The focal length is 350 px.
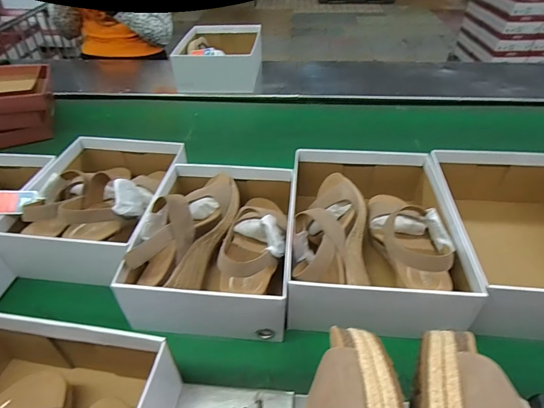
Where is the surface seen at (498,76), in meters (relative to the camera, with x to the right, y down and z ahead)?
(0.737, -0.414, 1.151)

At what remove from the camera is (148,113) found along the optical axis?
1021 millimetres

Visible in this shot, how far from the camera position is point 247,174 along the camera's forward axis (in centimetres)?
62.2

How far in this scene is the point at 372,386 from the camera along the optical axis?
235mm

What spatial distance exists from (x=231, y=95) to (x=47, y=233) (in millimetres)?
696

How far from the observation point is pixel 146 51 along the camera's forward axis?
56.57 inches

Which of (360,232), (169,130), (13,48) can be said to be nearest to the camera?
(360,232)

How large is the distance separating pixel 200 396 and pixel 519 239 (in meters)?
0.671

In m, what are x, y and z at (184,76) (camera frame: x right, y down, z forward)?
(-0.257, -0.376, 1.039)

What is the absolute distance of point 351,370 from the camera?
0.241 metres

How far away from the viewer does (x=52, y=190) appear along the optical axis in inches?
22.38

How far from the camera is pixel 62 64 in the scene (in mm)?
1580

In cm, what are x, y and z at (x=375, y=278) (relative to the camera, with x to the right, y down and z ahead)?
(16.5, 12.0, 56.5)

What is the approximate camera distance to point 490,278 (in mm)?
702

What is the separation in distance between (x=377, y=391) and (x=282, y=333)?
26.5 cm

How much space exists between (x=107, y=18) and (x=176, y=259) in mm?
1251

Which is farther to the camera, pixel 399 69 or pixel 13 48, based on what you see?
pixel 13 48

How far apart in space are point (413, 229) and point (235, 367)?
1.130 ft

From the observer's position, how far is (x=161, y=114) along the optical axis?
101.2cm

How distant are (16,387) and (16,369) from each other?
3.21 inches

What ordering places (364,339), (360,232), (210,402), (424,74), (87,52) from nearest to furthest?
(364,339), (210,402), (360,232), (424,74), (87,52)

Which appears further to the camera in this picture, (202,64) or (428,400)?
(202,64)

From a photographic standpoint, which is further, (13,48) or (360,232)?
(13,48)
